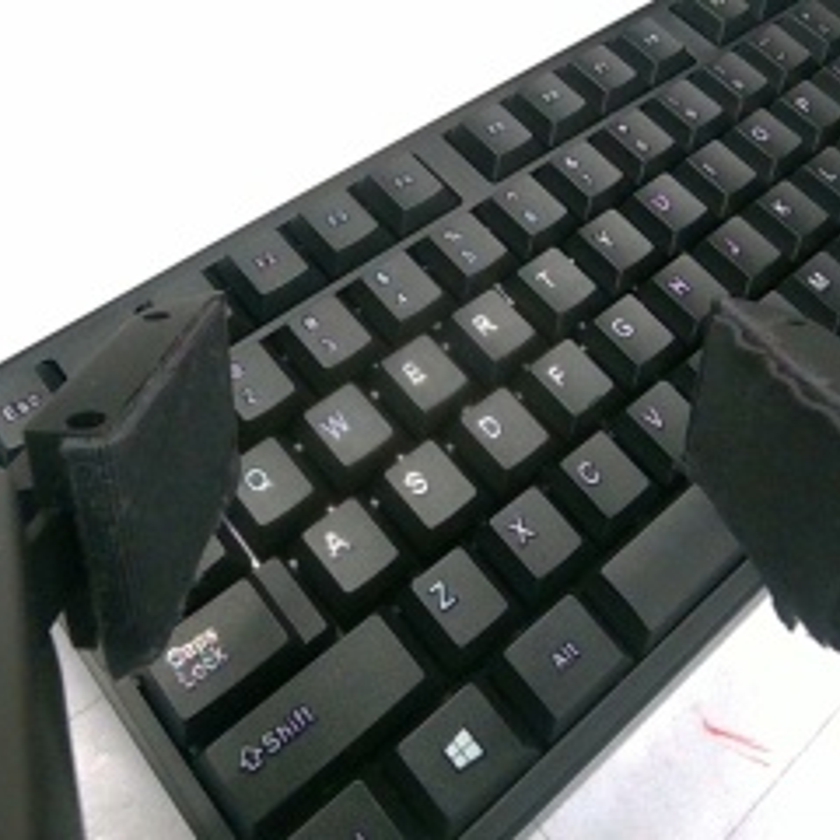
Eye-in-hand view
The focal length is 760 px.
The distance from the camera to the keyboard is 0.188 meters.
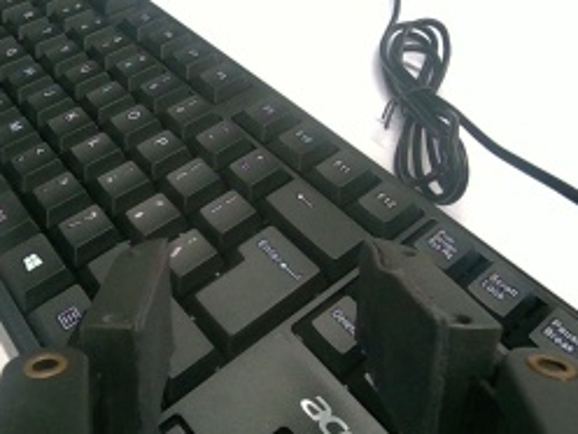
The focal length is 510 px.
The distance from the camera to the key seen at 271,281 is 0.144 meters.
